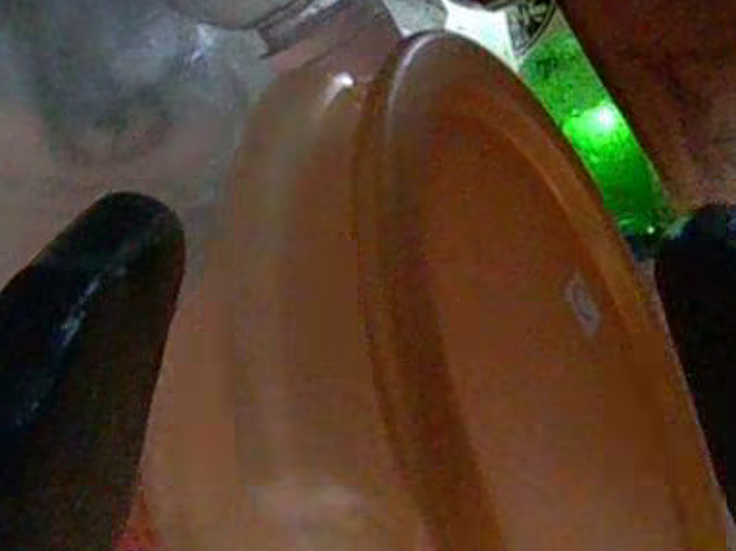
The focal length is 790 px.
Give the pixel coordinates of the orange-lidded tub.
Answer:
(510, 381)

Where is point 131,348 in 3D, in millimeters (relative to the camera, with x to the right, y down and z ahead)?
(-25, 7, 82)

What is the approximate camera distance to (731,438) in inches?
3.33

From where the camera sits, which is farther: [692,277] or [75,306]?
[692,277]

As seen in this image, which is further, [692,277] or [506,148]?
[506,148]

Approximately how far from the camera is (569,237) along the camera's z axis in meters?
0.210

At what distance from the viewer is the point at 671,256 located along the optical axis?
0.318 feet

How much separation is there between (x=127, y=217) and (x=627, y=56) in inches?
8.64

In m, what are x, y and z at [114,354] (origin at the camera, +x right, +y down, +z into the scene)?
(-0.025, 0.008, 0.077)

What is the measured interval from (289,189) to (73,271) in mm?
44

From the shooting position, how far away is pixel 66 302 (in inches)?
2.80

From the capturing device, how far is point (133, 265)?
82 millimetres

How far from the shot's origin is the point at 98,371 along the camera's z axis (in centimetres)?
7.2

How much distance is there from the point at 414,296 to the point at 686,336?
0.033 meters

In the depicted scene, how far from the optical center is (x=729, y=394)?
84 mm

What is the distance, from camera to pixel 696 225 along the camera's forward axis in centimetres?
9.3

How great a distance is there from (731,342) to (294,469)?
0.053 metres

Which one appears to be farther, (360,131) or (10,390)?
(360,131)
